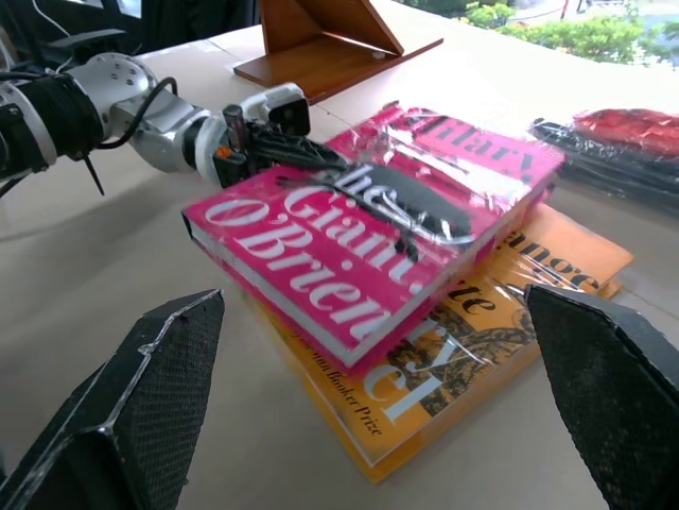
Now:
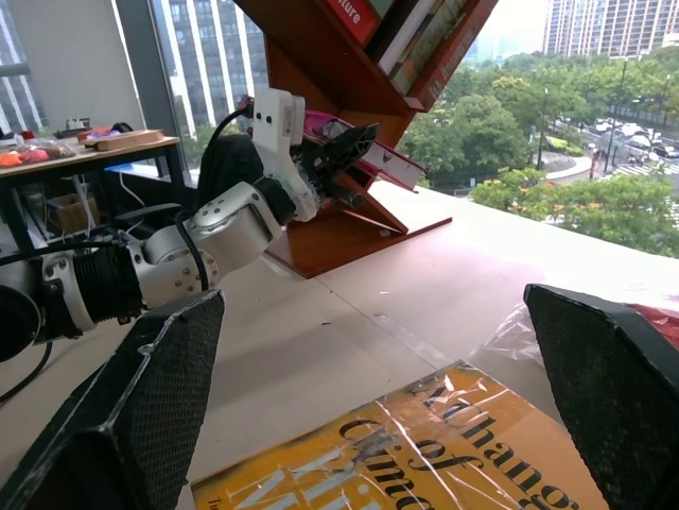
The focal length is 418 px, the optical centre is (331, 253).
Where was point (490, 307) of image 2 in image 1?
[490, 126]
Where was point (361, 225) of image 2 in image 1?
[351, 48]
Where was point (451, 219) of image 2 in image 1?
[442, 40]
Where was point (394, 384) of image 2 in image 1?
hidden
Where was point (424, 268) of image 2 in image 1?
[421, 91]
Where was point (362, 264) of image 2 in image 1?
[356, 87]
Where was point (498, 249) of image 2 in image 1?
[492, 73]
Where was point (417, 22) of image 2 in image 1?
out of view
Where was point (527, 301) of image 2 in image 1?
on the gripper
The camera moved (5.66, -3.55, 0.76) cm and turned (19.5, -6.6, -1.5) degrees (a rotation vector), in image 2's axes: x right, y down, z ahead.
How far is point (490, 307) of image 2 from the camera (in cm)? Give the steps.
Match in image 1: (490, 126)
Lens distortion: small
Corrected for the turn = (490, 126) rotated by (-19.5, 6.6, 1.5) degrees = (542, 274)
Shift in x = 542 - 490 = 52 px
Pixels from centre = 542 - 331 = 211 px
Depth = (focal length * move right - pixels from centre * move ahead) / shift = (418 * 5.66 - 211 * 0.76) / 52 = (2365.88 - 160.36) / 52 = 2205.52 / 52 = 42.4 cm
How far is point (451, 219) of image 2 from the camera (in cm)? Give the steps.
Match in image 1: (442, 40)
Lens distortion: small
Corrected for the turn = (442, 40) rotated by (-19.5, 6.6, 1.5) degrees = (485, 197)
Shift in x = 485 - 451 = 34 px
Pixels from centre = 485 - 331 = 154 px
Depth = (focal length * move right - pixels from centre * move ahead) / shift = (418 * 5.66 - 154 * 0.76) / 34 = (2365.88 - 117.04) / 34 = 2248.84 / 34 = 66.1 cm
